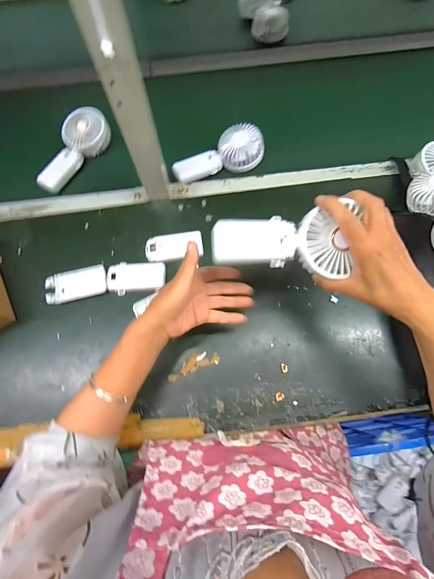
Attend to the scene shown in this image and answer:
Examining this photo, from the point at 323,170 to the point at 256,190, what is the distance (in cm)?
13.9

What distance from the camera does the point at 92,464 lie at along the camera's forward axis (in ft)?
0.967

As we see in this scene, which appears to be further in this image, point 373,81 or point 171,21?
point 373,81

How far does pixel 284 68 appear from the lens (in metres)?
0.972

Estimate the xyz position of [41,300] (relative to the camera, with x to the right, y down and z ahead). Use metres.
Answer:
(-0.282, 0.017, 0.444)

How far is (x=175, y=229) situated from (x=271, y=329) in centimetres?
23.8

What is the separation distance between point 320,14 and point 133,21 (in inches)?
22.27

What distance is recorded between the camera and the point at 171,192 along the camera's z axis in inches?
20.40

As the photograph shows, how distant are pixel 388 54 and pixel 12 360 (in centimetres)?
136.8

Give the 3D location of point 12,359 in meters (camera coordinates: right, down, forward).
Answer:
(-0.313, 0.108, 0.423)

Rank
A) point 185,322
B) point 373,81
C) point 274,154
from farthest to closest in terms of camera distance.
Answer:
point 274,154 > point 373,81 > point 185,322

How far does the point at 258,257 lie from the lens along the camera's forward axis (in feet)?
1.045

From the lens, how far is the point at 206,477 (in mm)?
271

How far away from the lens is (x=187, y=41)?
0.910m

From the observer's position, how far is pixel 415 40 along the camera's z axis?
2.891ft

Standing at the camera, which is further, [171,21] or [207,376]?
[171,21]

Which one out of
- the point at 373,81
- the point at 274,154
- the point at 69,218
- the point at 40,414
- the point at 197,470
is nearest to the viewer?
the point at 197,470

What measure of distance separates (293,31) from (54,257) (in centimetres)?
100.1

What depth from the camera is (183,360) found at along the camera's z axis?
41.7 centimetres

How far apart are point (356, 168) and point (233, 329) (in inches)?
15.81

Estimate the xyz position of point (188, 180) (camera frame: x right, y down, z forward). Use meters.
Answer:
(-0.055, -0.212, 0.536)

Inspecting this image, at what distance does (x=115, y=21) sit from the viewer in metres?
0.286
